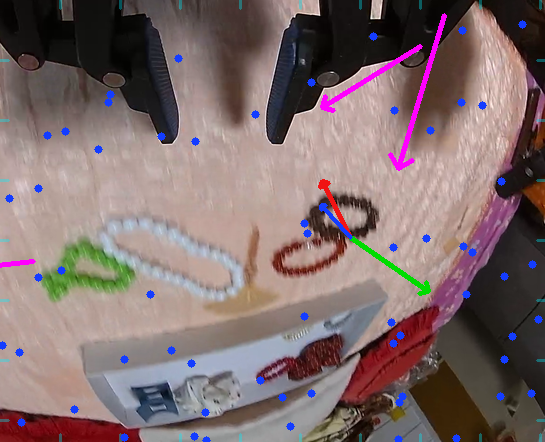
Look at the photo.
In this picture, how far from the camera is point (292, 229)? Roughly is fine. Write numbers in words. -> twenty-two centimetres
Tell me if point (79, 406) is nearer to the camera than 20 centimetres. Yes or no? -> no
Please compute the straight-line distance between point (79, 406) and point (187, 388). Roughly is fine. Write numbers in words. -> sixteen centimetres
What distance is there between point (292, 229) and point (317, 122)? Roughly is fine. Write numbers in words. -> eight centimetres
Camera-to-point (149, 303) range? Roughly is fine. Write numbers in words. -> twenty centimetres
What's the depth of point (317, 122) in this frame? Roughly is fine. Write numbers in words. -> seventeen centimetres
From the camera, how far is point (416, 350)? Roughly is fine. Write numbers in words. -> fifty-eight centimetres
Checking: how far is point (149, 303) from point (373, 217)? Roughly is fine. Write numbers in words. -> twenty-one centimetres
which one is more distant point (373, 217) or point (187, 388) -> point (187, 388)
